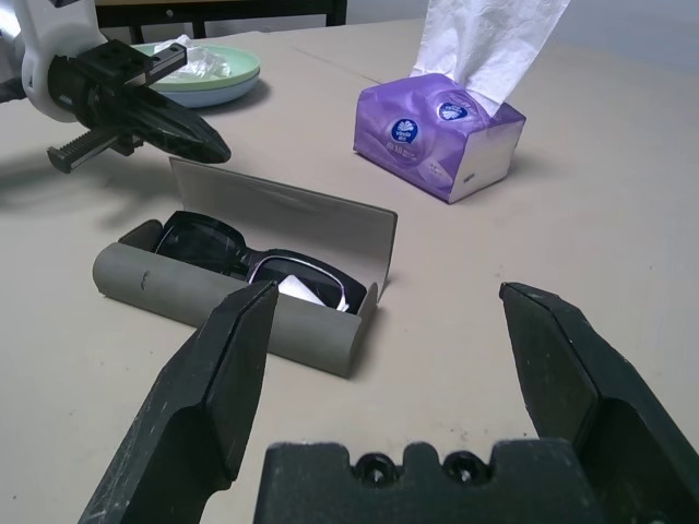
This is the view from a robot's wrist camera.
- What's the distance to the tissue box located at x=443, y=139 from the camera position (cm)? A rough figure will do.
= 35
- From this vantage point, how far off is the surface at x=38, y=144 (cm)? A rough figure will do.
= 38
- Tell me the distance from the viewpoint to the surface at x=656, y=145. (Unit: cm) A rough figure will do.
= 52
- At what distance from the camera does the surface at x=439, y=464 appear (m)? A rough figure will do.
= 0.06
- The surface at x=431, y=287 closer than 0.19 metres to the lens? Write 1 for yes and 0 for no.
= 0
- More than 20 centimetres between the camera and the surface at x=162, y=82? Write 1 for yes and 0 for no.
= 1
